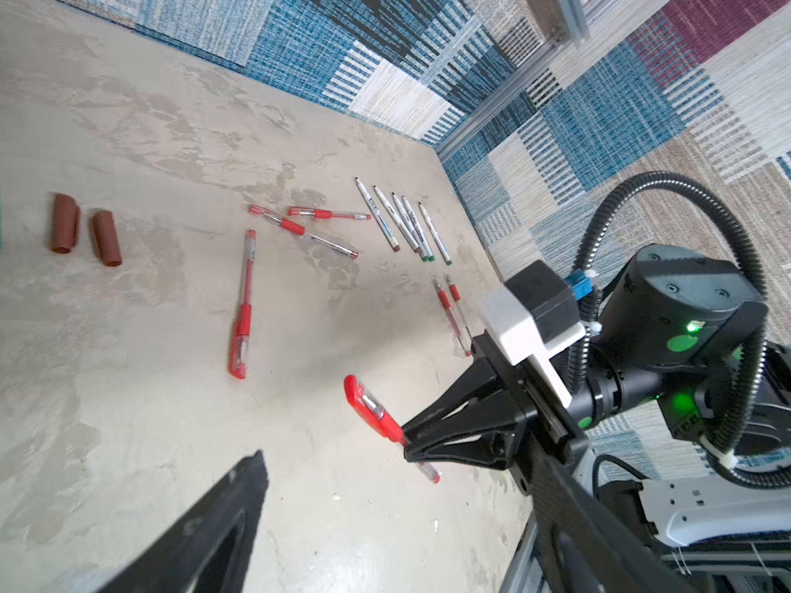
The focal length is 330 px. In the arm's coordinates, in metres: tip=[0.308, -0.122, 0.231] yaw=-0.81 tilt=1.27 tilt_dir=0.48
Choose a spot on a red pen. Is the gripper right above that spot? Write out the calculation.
Red pen: at (241, 336)
Spot straight below the gripper: (184, 536)
Gap right in the image ≈ -0.009 m, ignoring height (the point only appears right of the landing spot because of the viewpoint)
Gap up in the image ≈ 0.137 m
Image right, in the arm's axes = (cos(yaw), sin(yaw)) = (cos(-0.81), sin(-0.81)) = (0.689, -0.724)
Image up, in the arm's axes = (-sin(yaw), cos(yaw)) = (0.724, 0.689)
Move = gap right × image right + gap up × image up = -0.009 × (0.689, -0.724) + 0.137 × (0.724, 0.689) = (0.093, 0.101) m
New position = tip + move = (0.308, -0.122) + (0.093, 0.101) = (0.401, -0.021) m
Length of the move = √(0.093² + 0.101²) = 0.137 m
Lined up (within 0.02 m)? 0.137 ≥ 0.02, so no
